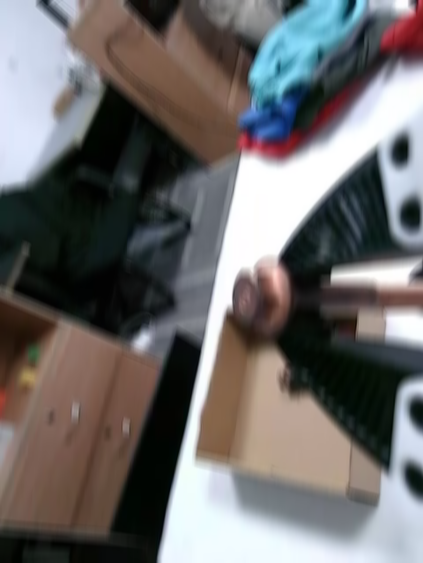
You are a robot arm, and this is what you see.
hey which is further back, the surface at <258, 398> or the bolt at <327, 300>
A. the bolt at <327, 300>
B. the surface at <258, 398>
B.
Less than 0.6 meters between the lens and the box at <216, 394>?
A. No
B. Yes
B.
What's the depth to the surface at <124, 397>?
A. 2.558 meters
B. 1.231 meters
B.
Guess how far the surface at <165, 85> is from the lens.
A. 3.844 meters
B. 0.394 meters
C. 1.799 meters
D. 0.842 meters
C.
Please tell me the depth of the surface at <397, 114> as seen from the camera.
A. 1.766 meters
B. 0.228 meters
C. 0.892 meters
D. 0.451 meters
D.
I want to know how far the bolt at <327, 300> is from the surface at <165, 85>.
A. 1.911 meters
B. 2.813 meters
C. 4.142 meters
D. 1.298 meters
A.
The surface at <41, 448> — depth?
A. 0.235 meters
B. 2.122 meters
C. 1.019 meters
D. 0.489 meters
C.
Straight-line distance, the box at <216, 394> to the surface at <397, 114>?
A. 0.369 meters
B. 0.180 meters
A.
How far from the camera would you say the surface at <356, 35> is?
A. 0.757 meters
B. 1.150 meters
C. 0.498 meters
C.
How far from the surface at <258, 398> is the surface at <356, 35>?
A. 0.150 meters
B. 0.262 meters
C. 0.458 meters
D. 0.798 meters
C.
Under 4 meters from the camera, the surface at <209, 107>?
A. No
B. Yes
B.
